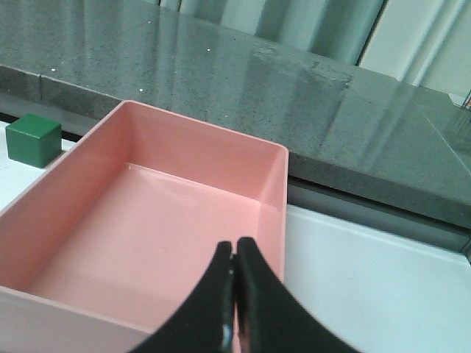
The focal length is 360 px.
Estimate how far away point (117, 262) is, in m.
0.40
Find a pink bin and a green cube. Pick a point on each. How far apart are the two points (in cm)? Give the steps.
Pink bin: pixel (108, 240), depth ≈ 42.1 cm
Green cube: pixel (33, 136), depth ≈ 47.8 cm
Offset across the image ≈ 17.2 cm
Depth offset = 47.8 - 42.1 = 5.7 cm
Distance = √(offset across the image² + depth offset²) = √(17.2² + 5.7²) = 18.1 cm
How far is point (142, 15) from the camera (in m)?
0.93
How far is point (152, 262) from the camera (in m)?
0.41
